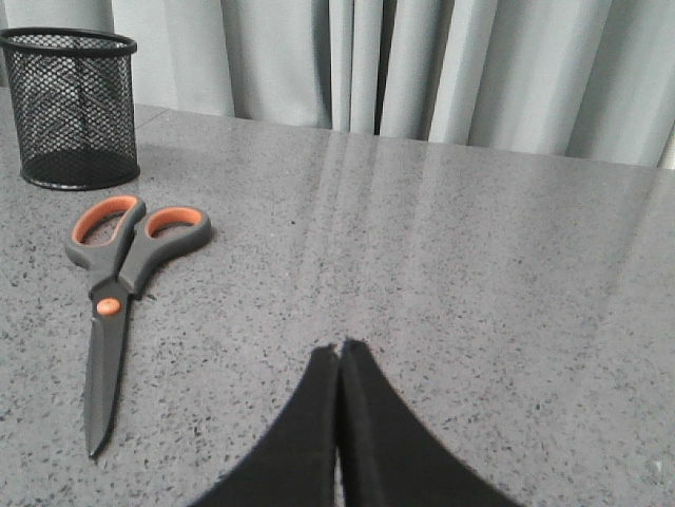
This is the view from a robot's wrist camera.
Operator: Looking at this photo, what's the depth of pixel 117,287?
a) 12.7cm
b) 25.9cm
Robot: b)
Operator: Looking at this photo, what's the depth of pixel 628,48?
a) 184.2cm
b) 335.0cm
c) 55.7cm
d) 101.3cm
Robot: c)
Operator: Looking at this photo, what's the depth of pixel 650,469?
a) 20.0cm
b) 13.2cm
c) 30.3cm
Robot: a)
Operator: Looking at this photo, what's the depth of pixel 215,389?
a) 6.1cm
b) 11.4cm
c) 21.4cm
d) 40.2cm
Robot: c)
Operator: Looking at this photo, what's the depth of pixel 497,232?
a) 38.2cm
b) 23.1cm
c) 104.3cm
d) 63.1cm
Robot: a)
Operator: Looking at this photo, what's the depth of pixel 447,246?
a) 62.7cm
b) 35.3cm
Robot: b)
